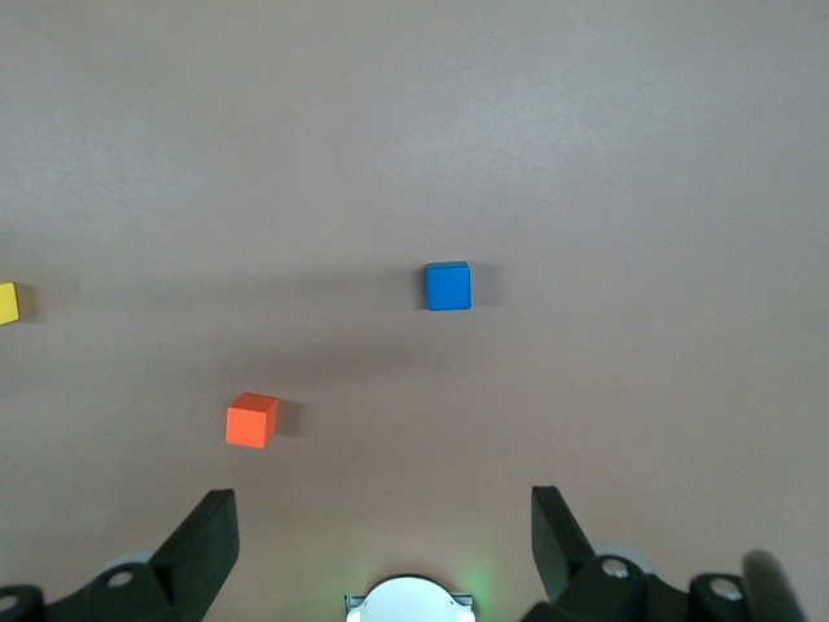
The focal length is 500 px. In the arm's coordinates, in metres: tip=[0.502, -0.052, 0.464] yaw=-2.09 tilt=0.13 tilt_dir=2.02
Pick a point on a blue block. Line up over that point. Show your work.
Blue block: pixel (450, 277)
Going straight down, the gripper lands at: (432, 282)
Offset right in the picture ~ 0.021 m
Offset up in the picture ~ 0.006 m
Picture right, in the arm's axes = (cos(yaw), sin(yaw)) = (cos(-2.09), sin(-2.09)) = (-0.496, -0.868)
Picture up, in the arm's axes = (-sin(yaw), cos(yaw)) = (0.868, -0.496)
Move = offset right * picture right + offset up * picture up = 0.021 * (-0.496, -0.868) + 0.006 * (0.868, -0.496) = (-0.005, -0.021) m
New position = tip + move = (0.502, -0.052) + (-0.005, -0.021) = (0.497, -0.073) m
Distance to move = sqrt((-0.005)**2 + (-0.021)**2) = 0.022 m
Lined up before moving (within 0.02 m)? 0.022 >= 0.02, so no
